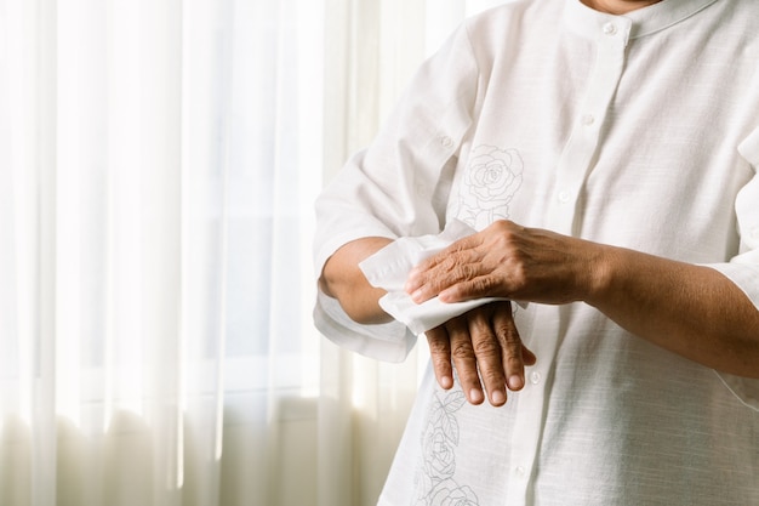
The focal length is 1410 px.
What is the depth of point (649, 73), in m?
1.367
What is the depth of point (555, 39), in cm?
143.2
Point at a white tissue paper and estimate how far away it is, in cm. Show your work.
Location: (398, 272)
Edges: (409, 237), (423, 331)
Span in pixels = sqrt((423 - 409)^2 + (331 - 237)^2) = 95 px
Real span ≈ 9.0 cm
Depth = focal length * real span / span in pixels = 1410 * 9.0 / 95 = 133.6 cm
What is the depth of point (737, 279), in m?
1.217
